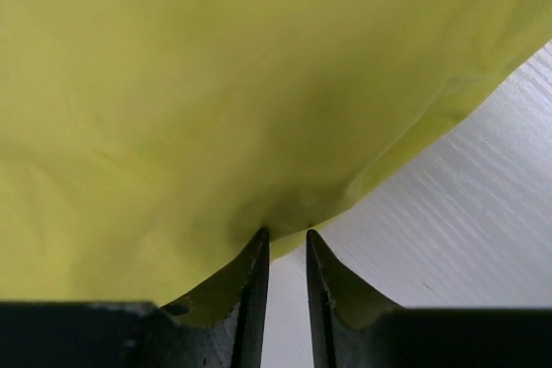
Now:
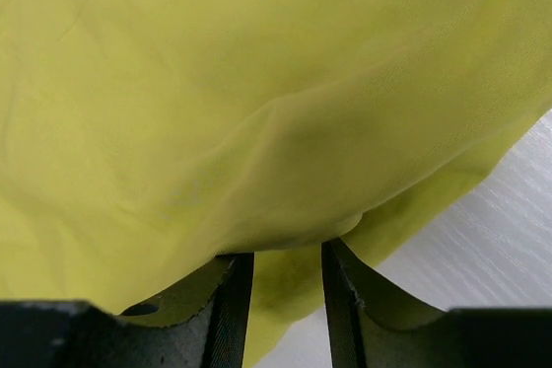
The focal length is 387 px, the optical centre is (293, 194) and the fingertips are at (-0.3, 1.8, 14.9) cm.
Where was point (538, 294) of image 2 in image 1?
[492, 228]
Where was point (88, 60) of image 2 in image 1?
[60, 0]
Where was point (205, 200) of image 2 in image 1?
[188, 145]
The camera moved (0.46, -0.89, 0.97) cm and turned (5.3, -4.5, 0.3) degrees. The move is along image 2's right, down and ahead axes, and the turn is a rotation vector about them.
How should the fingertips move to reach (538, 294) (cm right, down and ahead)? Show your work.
Same point in image 1: (492, 228)
Lens distortion: small
Corrected for the turn = (492, 228) rotated by (-5.3, 4.5, -0.3) degrees = (535, 266)
Disparity in y = 266 - 294 = -28 px
Pixels from centre = 266 - 194 = 72 px
Depth = (focal length * move down - pixels from centre * move ahead) / disparity = (387 * (-0.89) - 72 * 0.97) / (-28) = (-344.43 - 69.84) / (-28) = -414.27 / (-28) = 14.8 cm
Right of the camera: about 9.5 cm
Down from the camera: about 3.9 cm
Offset = (right, down, depth) - fingertips = (9.5, 3.9, 14.8) - (-0.3, 1.8, 14.9) = (9.8, 2.1, -0.1) cm
Would closing now pinch that exact spot? no
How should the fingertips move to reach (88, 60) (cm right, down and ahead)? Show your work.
Same point in image 1: (60, 0)
Lens distortion: small
Corrected for the turn = (60, 0) rotated by (-5.3, 4.5, -0.3) degrees = (107, 51)
Disparity in x = 107 - 88 = 19 px
Pixels from centre = 107 - 293 = -186 px
Depth = (focal length * move right - pixels from centre * move ahead) / disparity = (387 * 0.46 - (-186) * 0.97) / 19 = (178.02 - (-180.42)) / 19 = 358.44 / 19 = 18.9 cm
Right of the camera: about -10.2 cm
Down from the camera: about -6.6 cm
Offset = (right, down, depth) - fingertips = (-10.2, -6.6, 18.9) - (-0.3, 1.8, 14.9) = (-9.9, -8.4, 4.0) cm
Would closing now pinch that exact spot? no
